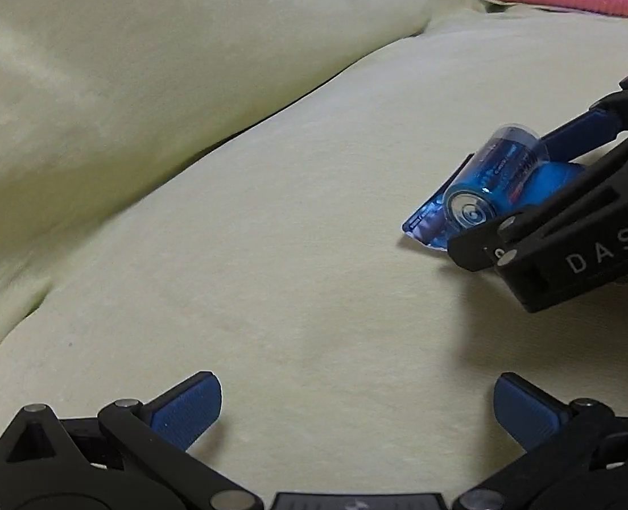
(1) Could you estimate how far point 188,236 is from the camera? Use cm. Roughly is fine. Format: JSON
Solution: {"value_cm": 30}
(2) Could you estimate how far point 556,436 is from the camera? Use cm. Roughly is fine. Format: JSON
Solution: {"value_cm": 7}
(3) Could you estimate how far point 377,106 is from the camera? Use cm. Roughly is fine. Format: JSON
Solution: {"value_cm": 38}
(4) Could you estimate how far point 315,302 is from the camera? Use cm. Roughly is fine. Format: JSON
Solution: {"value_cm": 21}
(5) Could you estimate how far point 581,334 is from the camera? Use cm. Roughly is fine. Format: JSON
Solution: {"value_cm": 14}
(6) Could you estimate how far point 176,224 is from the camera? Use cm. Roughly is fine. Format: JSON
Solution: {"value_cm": 32}
